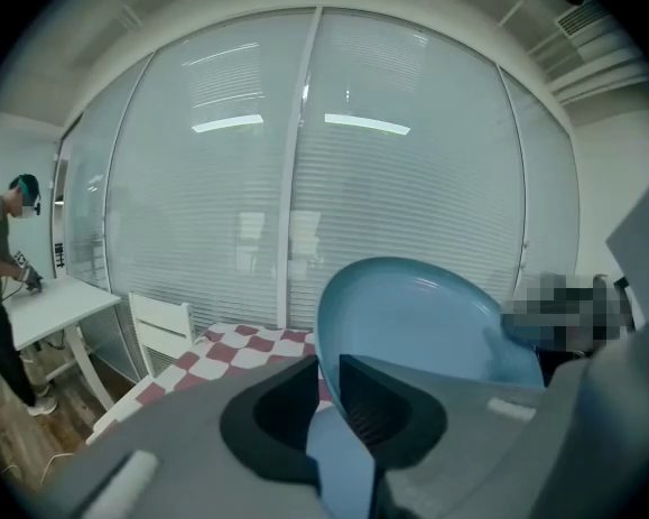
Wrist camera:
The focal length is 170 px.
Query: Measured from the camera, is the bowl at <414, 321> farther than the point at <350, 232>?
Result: No.
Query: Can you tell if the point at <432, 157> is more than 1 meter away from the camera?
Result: No.
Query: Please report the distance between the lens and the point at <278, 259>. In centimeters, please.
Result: ~52.5 centimeters.
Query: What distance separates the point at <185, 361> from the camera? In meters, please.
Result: ~0.314 meters.
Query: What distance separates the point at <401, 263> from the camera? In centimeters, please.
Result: ~20.2 centimeters.
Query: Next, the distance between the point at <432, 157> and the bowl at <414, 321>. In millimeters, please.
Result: ~609 millimeters.
